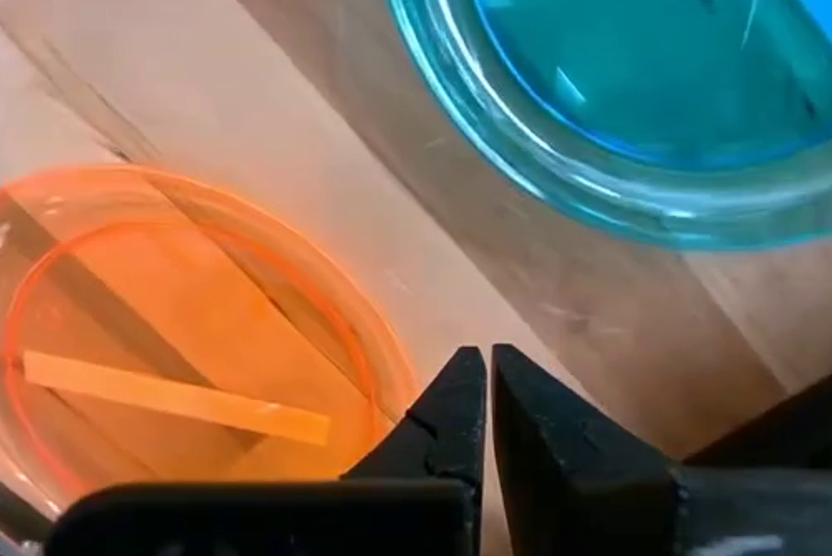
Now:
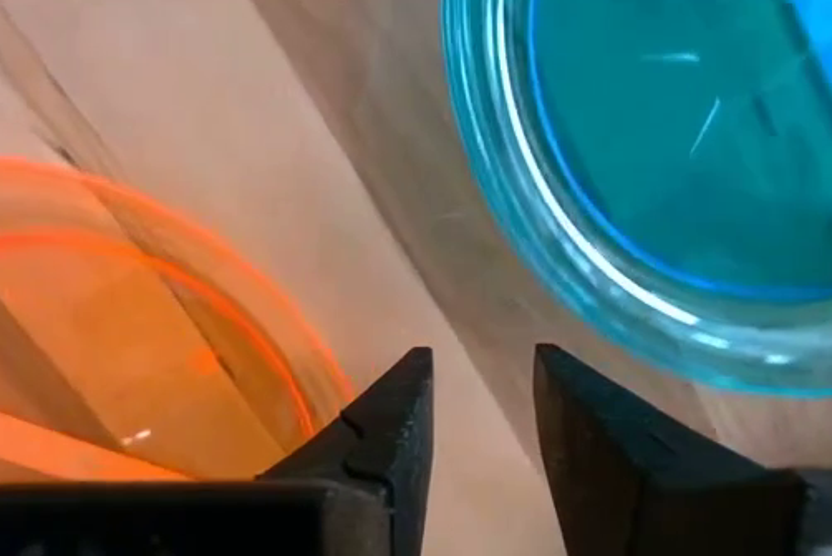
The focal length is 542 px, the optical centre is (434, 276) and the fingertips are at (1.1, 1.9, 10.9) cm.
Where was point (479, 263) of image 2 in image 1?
[463, 178]
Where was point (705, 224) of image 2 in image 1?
[663, 106]
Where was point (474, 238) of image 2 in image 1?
[454, 157]
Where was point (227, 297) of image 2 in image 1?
[265, 245]
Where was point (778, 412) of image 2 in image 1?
[768, 266]
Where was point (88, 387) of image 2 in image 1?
[184, 345]
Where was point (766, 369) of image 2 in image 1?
[750, 227]
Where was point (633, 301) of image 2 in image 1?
[609, 188]
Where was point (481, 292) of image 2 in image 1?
[472, 205]
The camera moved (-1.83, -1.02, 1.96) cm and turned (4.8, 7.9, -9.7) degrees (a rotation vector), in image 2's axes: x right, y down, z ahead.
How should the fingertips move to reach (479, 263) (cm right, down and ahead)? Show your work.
In image 1: (463, 178)
Lens distortion: small
With the camera's turn undone = (463, 178) rotated by (-4.8, -7.9, 9.7) degrees = (401, 224)
Disparity in x = 401 - 479 = -78 px
Pixels from centre = 401 - 434 = -33 px
Depth = (focal length * move right - pixels from centre * move ahead) / disparity = (542 * (-1.83) - (-33) * 1.96) / (-78) = (-991.86 - (-64.68)) / (-78) = -927.18 / (-78) = 11.9 cm
Right of the camera = (x - centre x) * depth / focal length = (479 - 434) * 11.9 / 542 = 1.0 cm
Down from the camera = (y - centre y) * depth / focal length = (263 - 276) * 11.9 / 542 = -0.3 cm
Offset = (right, down, depth) - fingertips = (1.0, -0.3, 11.9) - (1.1, 1.9, 10.9) = (-0.1, -2.2, 1.0) cm
Between the fingers? no
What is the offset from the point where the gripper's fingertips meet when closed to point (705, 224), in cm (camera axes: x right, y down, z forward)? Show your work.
In image 1: (663, 106)
Lens distortion: small
With the camera's turn undone = (663, 106) rotated by (-4.8, -7.9, 9.7) degrees = (596, 193)
Disparity in x = 596 - 705 = -109 px
Pixels from centre = 596 - 434 = 162 px
Depth = (focal length * move right - pixels from centre * move ahead) / disparity = (542 * (-1.83) - 162 * 1.96) / (-109) = (-991.86 - 317.52) / (-109) = -1309.38 / (-109) = 12.0 cm
Right of the camera = (x - centre x) * depth / focal length = (705 - 434) * 12.0 / 542 = 6.0 cm
Down from the camera = (y - centre y) * depth / focal length = (224 - 276) * 12.0 / 542 = -1.2 cm
Offset = (right, down, depth) - fingertips = (6.0, -1.2, 12.0) - (1.1, 1.9, 10.9) = (4.9, -3.1, 1.1) cm
Between the fingers? no
